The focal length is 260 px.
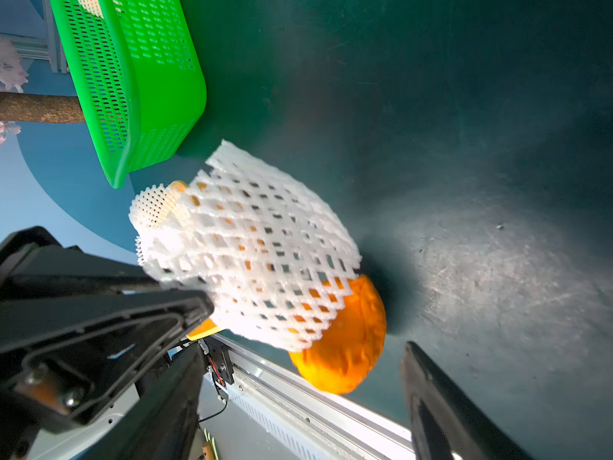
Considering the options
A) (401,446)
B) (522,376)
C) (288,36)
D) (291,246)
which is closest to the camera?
(291,246)

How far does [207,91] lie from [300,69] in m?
0.164

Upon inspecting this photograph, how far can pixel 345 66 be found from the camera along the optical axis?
17.9 cm

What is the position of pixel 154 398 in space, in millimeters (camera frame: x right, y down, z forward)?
(-42, 43, 71)

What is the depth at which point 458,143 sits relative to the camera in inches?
5.75

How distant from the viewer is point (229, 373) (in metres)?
0.488

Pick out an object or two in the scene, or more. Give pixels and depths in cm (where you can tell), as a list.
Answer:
- bare orange (345, 347): 16.2 cm
- white foam net (246, 255)

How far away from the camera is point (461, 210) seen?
0.154 m

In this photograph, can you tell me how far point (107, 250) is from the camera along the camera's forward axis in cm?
70.5

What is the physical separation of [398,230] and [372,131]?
67 mm

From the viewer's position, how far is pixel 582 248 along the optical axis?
0.125 m

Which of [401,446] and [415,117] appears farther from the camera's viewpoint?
[401,446]

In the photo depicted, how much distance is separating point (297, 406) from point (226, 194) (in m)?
0.331

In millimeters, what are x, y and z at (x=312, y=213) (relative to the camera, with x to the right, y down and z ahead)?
(3, -9, 138)

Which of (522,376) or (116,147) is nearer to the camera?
(522,376)

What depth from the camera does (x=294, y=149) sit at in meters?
0.233

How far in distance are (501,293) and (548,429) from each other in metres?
0.075

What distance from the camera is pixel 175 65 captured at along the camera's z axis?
0.883ft
